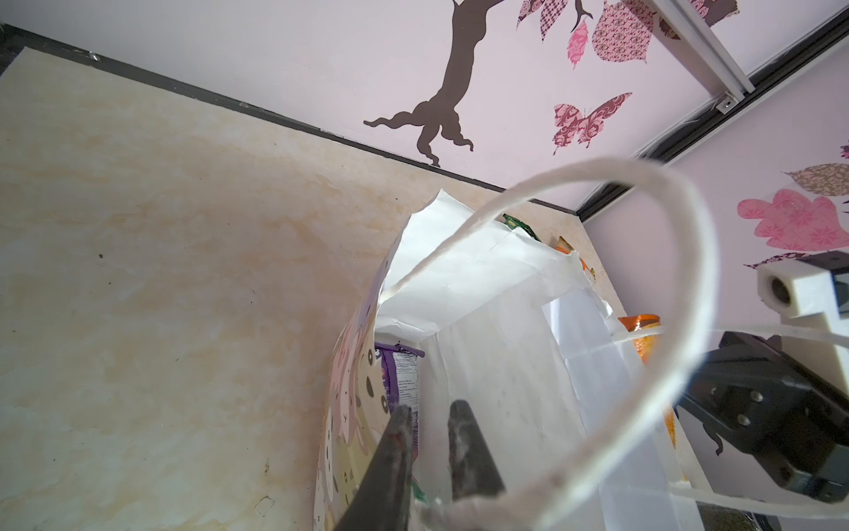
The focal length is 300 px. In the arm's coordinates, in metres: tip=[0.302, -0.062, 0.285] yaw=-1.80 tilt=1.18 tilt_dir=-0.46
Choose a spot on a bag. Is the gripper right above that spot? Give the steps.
Bag: pixel (511, 325)
Where the gripper would land: (293, 476)
Error right in the picture ≈ 0.128 m
Error up in the picture ≈ 0.095 m
Picture right, in the arm's axes = (cos(yaw), sin(yaw)) = (cos(-1.80), sin(-1.80)) = (-0.227, -0.974)
Picture up, in the arm's axes = (-sin(yaw), cos(yaw)) = (0.974, -0.227)
Move = error right × picture right + error up × picture up = 0.128 × (-0.227, -0.974) + 0.095 × (0.974, -0.227) = (0.063, -0.146) m
New position = tip + move = (0.302, -0.062) + (0.063, -0.146) = (0.365, -0.208) m
Distance to move = √(0.063² + (-0.146)²) = 0.159 m
Lined up (within 0.02 m)? 0.159 ≥ 0.02, so no
